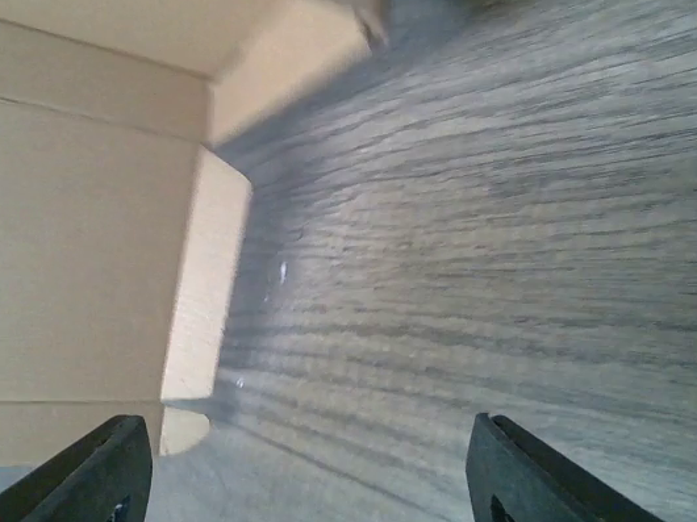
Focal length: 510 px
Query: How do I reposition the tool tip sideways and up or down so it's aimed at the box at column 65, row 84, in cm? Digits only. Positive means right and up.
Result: (-10.0, +4.9)
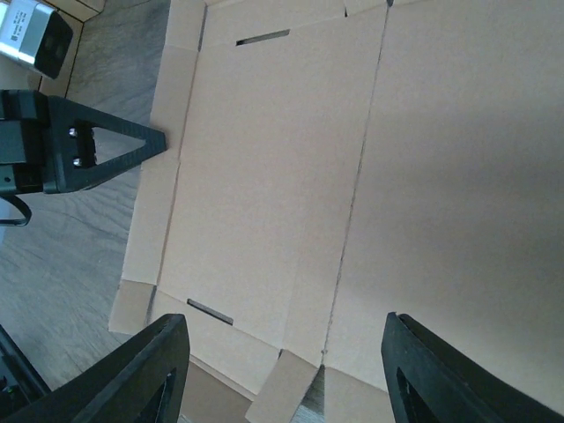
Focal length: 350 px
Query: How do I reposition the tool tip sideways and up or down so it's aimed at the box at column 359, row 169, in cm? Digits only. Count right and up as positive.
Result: (+3.9, +1.3)
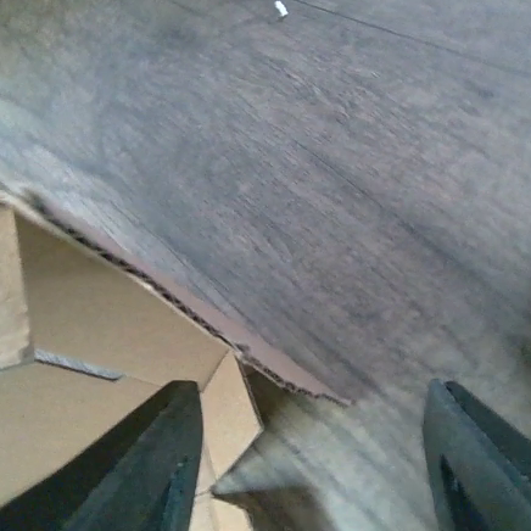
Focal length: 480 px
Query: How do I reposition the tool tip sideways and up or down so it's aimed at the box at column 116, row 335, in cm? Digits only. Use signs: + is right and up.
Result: (-4.4, +0.7)
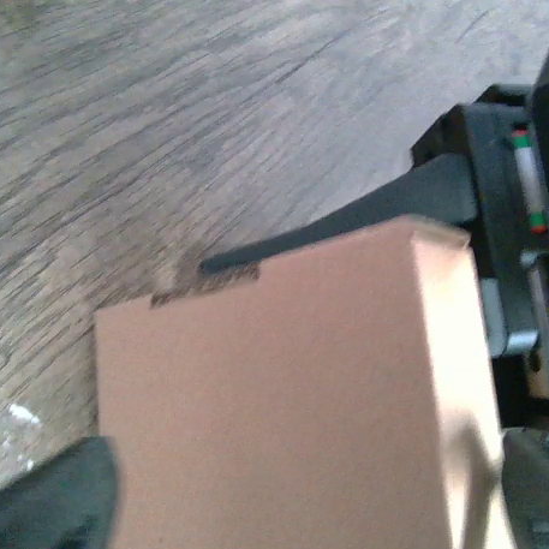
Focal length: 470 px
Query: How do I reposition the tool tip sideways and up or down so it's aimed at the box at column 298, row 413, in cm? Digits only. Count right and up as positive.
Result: (-0.2, +0.3)
